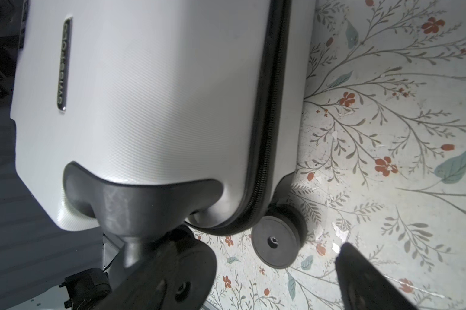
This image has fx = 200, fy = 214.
Which side edge of the frame is the metal badge closest to: left or right?
left
At a constant speed, which of the black wheel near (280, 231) or the metal badge would the camera reach later if heading straight for it?
the black wheel
Sweeping the metal badge away from the black wheel means moving it which way in the image, left or right?
left
Scanning upward from the bottom edge of the image, which of the black wheel or the metal badge do you hit first?
the black wheel
After turning the picture upside down, would the black wheel end up nearer the bottom edge than the metal badge?
no
